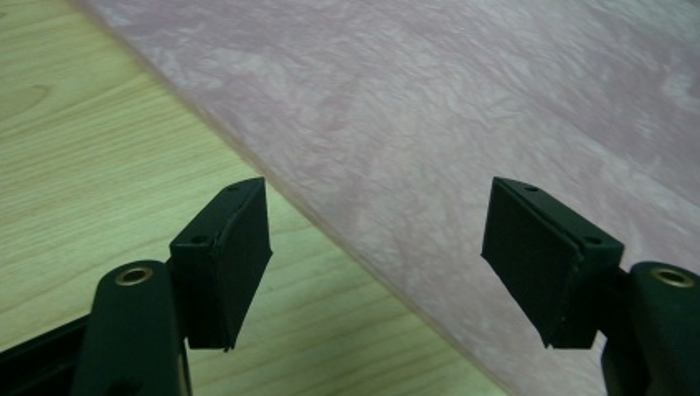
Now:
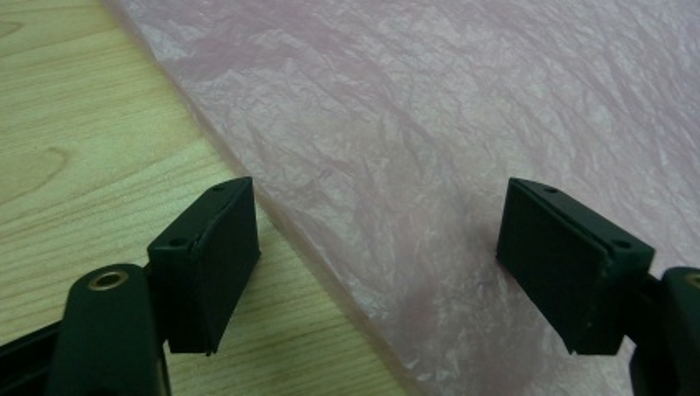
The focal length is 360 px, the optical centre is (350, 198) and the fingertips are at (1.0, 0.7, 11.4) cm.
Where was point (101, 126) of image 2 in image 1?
[71, 70]
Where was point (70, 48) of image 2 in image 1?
[44, 25]
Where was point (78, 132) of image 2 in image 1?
[54, 75]
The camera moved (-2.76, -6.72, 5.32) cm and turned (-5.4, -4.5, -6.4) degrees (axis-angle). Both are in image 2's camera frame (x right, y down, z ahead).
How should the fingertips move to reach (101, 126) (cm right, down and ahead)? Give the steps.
In image 1: (71, 70)
Lens distortion: small
Without the rotation = (71, 70) rotated by (5.4, 4.5, 6.4) degrees = (121, 10)
Shift in y = 10 - 126 = -116 px
Pixels from centre = 10 - 198 = -188 px
Depth = (focal length · move down - pixels from centre · move ahead) / shift = (360 · (-6.72) - (-188) · 5.32) / (-116) = (-2419.2 - (-1000.16)) / (-116) = -1419.04 / (-116) = 12.2 cm
Right of the camera = (x - centre x) · depth / focal length = (101 - 350) · 12.2 / 360 = -8.4 cm
Down from the camera = (y - centre y) · depth / focal length = (126 - 198) · 12.2 / 360 = -2.4 cm
Offset = (right, down, depth) - fingertips = (-8.4, -2.4, 12.2) - (1.0, 0.7, 11.4) = (-9.4, -3.1, 0.8) cm
Would the fingertips close on that exact spot? no
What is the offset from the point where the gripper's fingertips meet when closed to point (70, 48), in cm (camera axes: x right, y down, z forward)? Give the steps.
In image 1: (44, 25)
Lens distortion: small
Without the rotation = (44, 25) rotated by (5.4, 4.5, 6.4) degrees = (97, -39)
Shift in y = -39 - 48 = -87 px
Pixels from centre = -39 - 198 = -237 px
Depth = (focal length · move down - pixels from centre · move ahead) / shift = (360 · (-6.72) - (-237) · 5.32) / (-87) = (-2419.2 - (-1260.84)) / (-87) = -1158.36 / (-87) = 13.3 cm
Right of the camera ≈ -10.5 cm
Down from the camera ≈ -5.6 cm
Offset = (right, down, depth) - fingertips = (-10.5, -5.6, 13.3) - (1.0, 0.7, 11.4) = (-11.5, -6.3, 1.9) cm
Would the fingertips close on that exact spot? no
